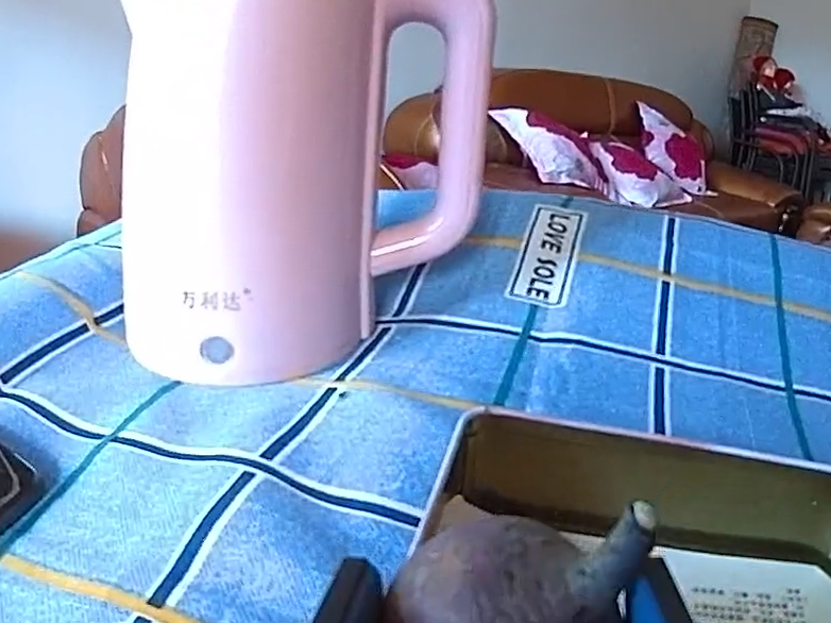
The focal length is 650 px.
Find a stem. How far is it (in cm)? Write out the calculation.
Pixel: (618, 557)
Edges: (579, 603), (655, 514)
Apparent size = √((655 - 579)² + (603 - 514)²) = 117 px
True size ≈ 1.9 cm
Depth = focal length × true size / apparent size = 650 × 1.9 / 117 = 10.6 cm
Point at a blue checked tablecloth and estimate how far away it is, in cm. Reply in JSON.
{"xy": [733, 342], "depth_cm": 37.2}
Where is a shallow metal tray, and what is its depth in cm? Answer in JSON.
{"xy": [671, 476], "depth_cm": 22.2}
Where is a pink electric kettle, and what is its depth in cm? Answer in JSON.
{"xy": [265, 150], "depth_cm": 25.8}
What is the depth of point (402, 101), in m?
2.41
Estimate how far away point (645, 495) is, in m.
0.23
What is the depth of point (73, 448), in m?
0.23
